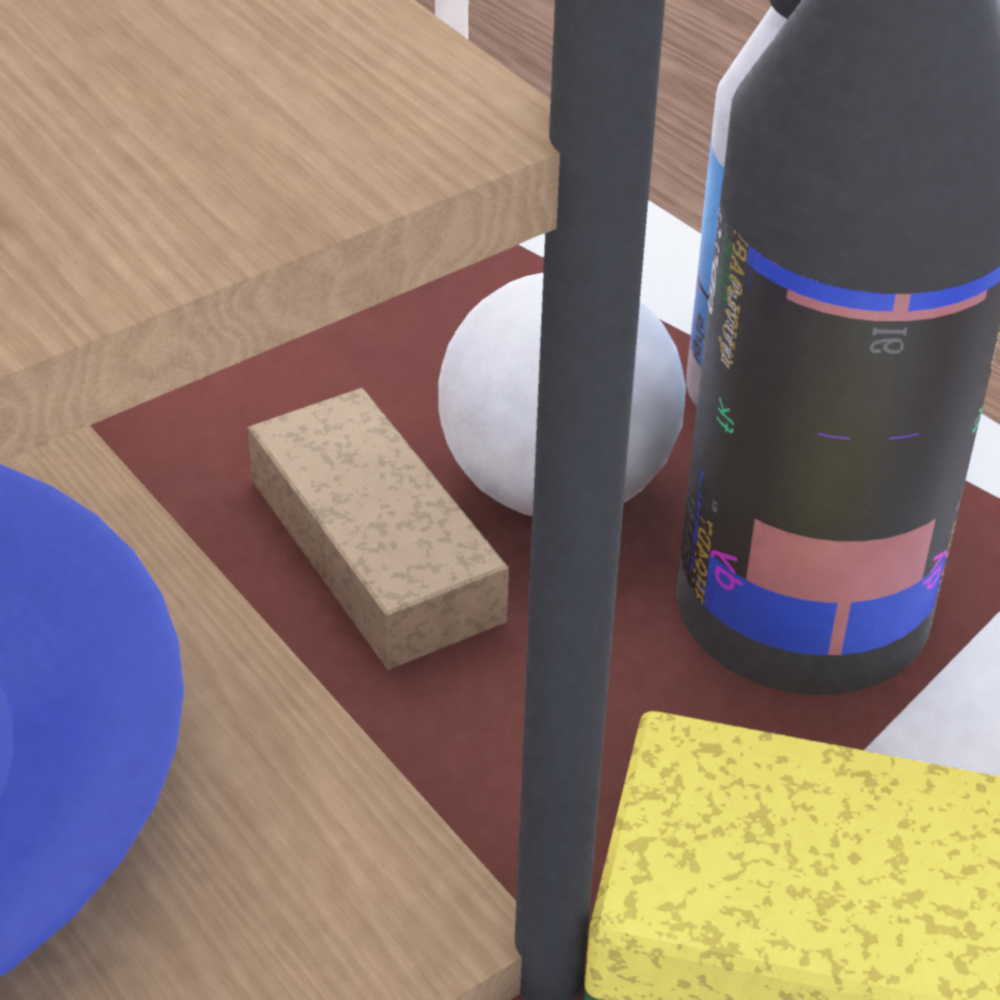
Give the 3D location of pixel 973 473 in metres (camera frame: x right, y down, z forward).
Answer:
(0.135, -0.008, 0.591)

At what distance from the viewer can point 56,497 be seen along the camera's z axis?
524 mm

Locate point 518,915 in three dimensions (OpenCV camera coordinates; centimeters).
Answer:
(0.4, 8.9, 44.3)

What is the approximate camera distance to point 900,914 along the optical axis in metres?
0.440

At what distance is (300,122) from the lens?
0.315 m

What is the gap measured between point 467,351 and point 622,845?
0.148 metres

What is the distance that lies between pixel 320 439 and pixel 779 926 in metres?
0.196

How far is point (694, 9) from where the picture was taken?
217.0cm

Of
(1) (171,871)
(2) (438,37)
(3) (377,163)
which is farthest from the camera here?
(1) (171,871)

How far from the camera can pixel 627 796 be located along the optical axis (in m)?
0.463

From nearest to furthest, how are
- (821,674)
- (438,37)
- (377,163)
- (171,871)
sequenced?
(377,163), (438,37), (171,871), (821,674)

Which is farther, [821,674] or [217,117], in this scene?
[821,674]

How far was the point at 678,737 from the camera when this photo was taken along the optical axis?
1.559 feet

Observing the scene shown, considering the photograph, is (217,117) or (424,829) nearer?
(217,117)

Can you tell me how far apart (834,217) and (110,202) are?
18.3cm

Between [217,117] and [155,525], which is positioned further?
[155,525]

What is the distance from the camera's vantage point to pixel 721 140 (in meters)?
0.549

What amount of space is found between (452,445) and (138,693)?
11.6 cm

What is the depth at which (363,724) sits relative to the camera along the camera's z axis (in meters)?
0.517

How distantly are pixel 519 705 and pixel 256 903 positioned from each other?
3.70 inches

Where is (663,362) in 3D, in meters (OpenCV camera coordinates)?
(0.043, -0.036, 0.540)

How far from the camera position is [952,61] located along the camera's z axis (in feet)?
1.372

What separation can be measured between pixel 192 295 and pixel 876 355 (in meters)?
0.209
